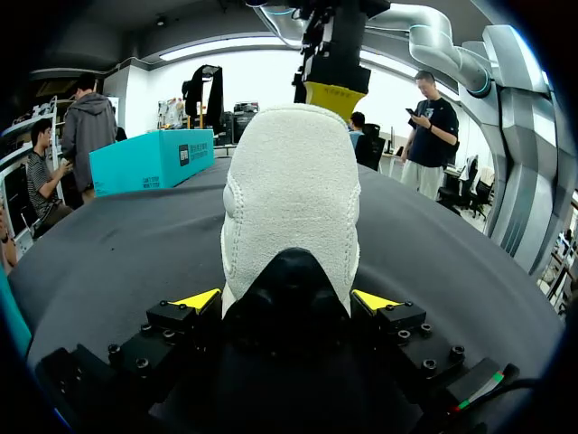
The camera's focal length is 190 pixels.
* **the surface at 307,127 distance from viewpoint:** 7.2 cm.
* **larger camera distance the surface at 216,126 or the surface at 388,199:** The surface at 216,126.
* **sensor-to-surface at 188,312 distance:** 6.5 cm.
